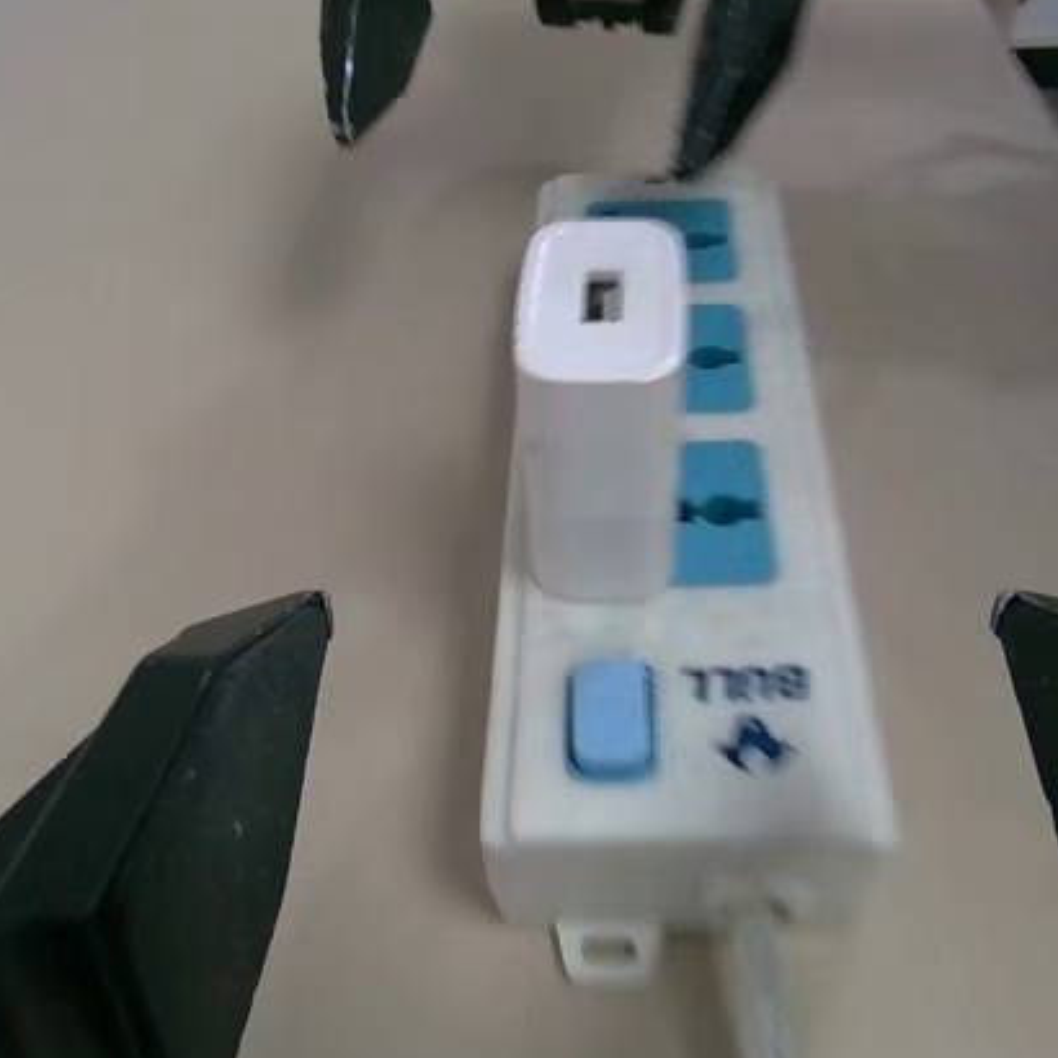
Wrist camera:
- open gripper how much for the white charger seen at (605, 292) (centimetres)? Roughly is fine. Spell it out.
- Two centimetres.
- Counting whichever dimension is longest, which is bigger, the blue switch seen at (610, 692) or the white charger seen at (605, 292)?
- The white charger.
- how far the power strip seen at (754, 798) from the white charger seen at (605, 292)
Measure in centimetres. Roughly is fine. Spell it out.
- Seven centimetres.
